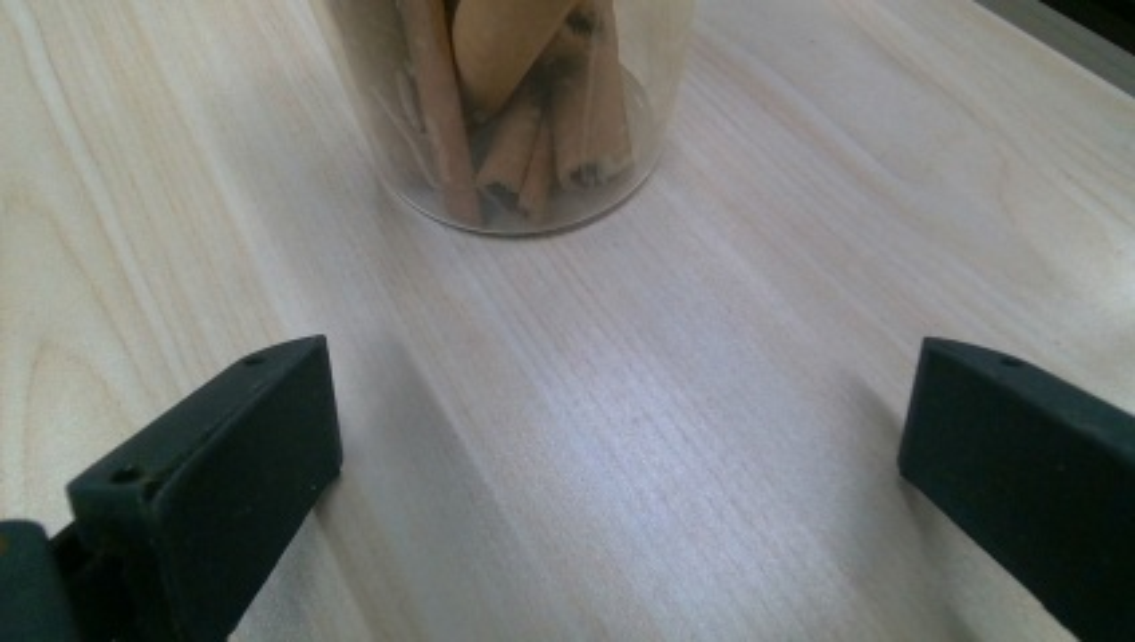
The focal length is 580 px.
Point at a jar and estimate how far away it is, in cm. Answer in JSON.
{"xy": [515, 92], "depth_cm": 9.4}
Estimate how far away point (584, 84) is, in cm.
9.4
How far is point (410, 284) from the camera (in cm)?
11.2
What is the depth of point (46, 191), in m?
0.122
